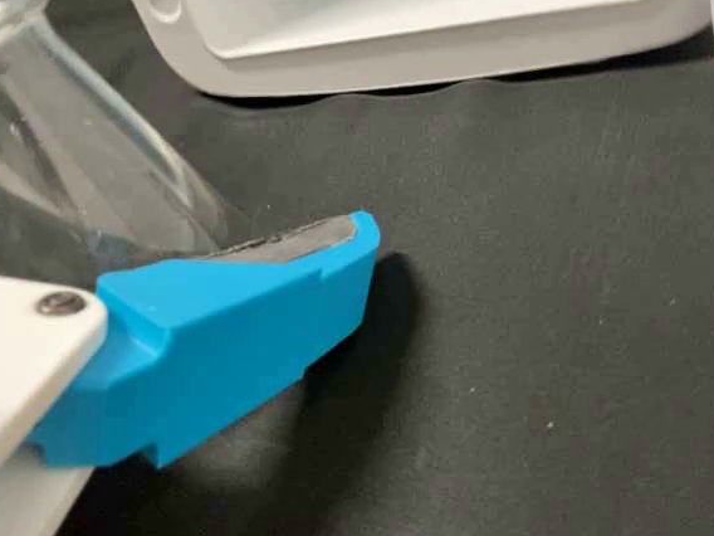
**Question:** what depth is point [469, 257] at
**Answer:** Close to 18.0 cm.

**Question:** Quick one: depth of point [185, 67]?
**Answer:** Point [185, 67] sits about 29.0 cm away.

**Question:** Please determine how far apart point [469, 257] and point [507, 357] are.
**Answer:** Just about 4.1 cm.

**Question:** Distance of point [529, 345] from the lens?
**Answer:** Roughly 15.1 cm from the viewpoint.

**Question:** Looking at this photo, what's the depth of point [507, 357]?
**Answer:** Somewhere near 15.0 cm.

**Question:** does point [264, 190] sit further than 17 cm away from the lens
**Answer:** Yes

